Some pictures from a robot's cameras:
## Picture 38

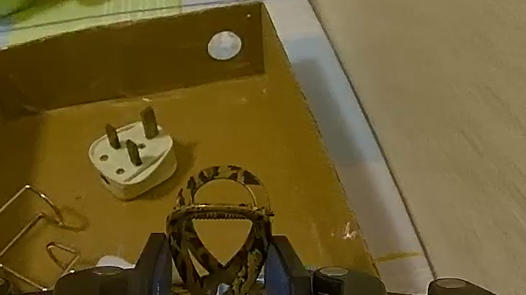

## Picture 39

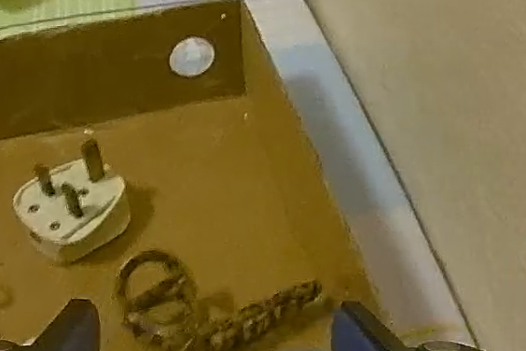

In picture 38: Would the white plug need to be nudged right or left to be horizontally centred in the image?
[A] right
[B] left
[A] right
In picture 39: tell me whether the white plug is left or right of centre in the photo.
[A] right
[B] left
[B] left
